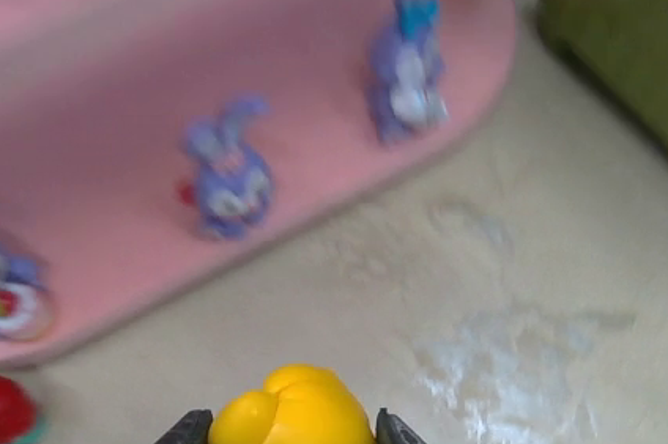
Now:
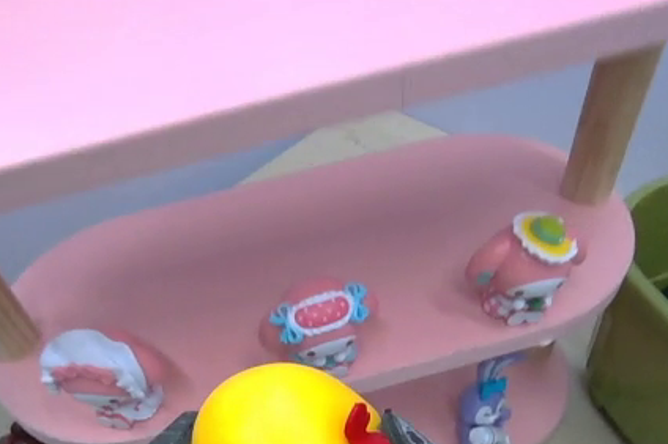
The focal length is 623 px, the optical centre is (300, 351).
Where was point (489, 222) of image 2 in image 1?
out of view
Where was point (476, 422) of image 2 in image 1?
[400, 82]
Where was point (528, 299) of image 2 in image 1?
out of view
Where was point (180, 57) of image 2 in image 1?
out of view
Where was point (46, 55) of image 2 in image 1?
out of view
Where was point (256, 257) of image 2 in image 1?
out of view
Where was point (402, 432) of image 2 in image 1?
on the gripper
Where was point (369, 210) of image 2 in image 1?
out of view
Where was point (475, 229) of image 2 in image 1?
out of view
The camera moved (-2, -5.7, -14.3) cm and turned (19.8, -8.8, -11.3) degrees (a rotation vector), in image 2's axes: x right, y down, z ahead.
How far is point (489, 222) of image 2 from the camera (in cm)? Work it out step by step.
In image 1: out of view, so can't triangulate
Depth by eye ~ 38.0 cm
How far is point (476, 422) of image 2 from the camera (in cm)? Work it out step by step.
In image 1: (400, 82)
Lens distortion: small
With the camera's turn undone = (400, 82) rotated by (-19.8, 8.8, 11.3) degrees = (519, 338)
Shift in y = 338 - 422 = -84 px
Pixels from centre = 338 - 351 = -13 px
Depth = (focal length * move down - pixels from centre * move ahead) / shift = (623 * (-5.7) - (-13) * (-14.3)) / (-84) = (-3551.1 - 185.9) / (-84) = -3737 / (-84) = 44.5 cm
